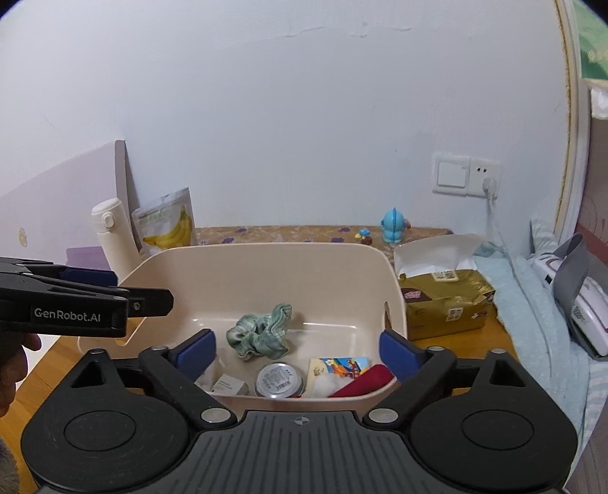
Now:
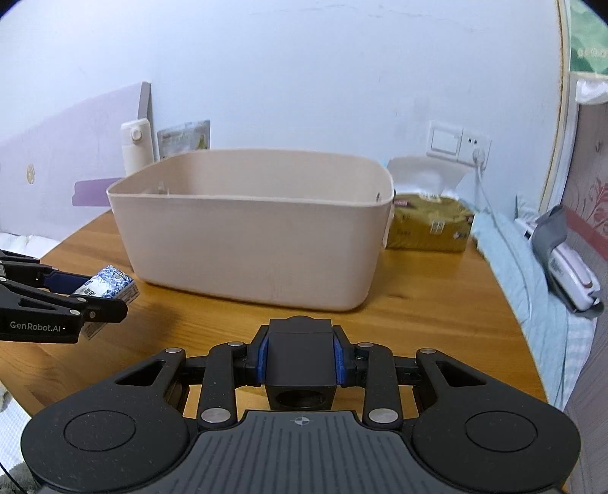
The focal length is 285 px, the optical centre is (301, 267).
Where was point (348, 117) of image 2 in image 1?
[342, 161]
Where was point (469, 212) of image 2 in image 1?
[489, 288]
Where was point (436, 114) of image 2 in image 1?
[440, 145]
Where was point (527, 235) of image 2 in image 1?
[548, 279]
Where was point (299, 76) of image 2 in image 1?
[282, 119]
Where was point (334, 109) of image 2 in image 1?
[326, 153]
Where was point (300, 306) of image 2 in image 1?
hidden
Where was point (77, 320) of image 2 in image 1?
on the gripper
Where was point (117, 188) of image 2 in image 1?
hidden
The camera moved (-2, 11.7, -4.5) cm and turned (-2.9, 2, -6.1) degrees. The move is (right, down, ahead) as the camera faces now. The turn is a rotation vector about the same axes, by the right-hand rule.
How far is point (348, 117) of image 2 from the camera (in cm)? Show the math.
Match in image 1: (342, 161)
Lens distortion: too large to triangulate
Depth by eye: about 62.5 cm
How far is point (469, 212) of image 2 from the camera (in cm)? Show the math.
Match in image 1: (489, 288)
Lens distortion: too large to triangulate
Depth by eye: about 35.8 cm
